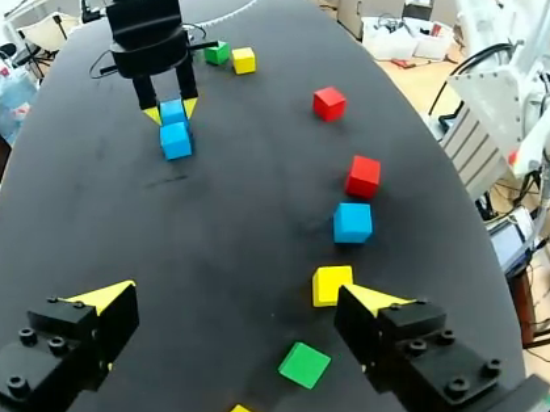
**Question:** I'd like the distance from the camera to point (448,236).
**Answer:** about 278 mm

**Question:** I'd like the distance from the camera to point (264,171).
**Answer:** about 312 mm

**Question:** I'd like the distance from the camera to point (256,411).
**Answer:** about 196 mm

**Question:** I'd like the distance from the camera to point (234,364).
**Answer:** about 217 mm

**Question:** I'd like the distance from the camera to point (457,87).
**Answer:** about 501 mm

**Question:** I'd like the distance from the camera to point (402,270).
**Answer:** about 261 mm

